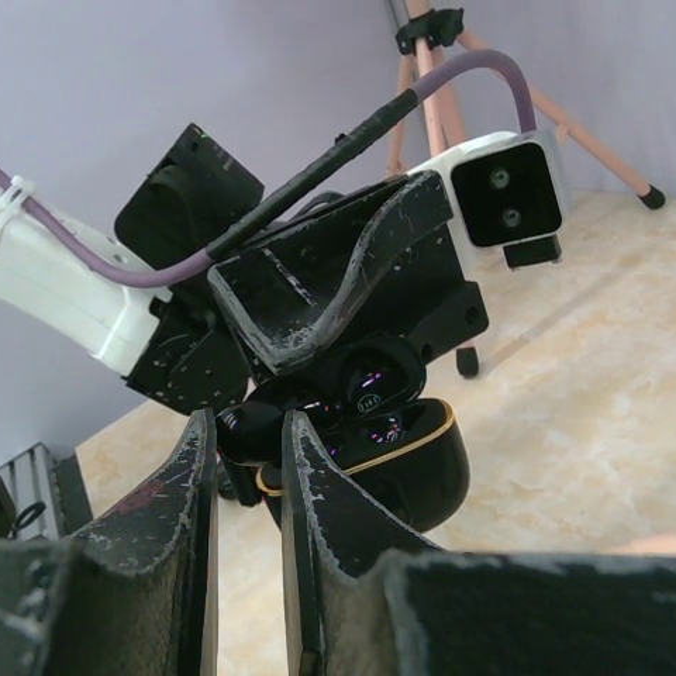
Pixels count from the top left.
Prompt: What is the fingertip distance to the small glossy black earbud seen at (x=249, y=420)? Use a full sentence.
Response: The straight-line distance between the gripper tips and the small glossy black earbud seen at (x=249, y=420) is 0.1 in.

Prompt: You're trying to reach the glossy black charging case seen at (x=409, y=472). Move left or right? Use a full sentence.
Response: Relative to the end effector, the glossy black charging case seen at (x=409, y=472) falls on the right.

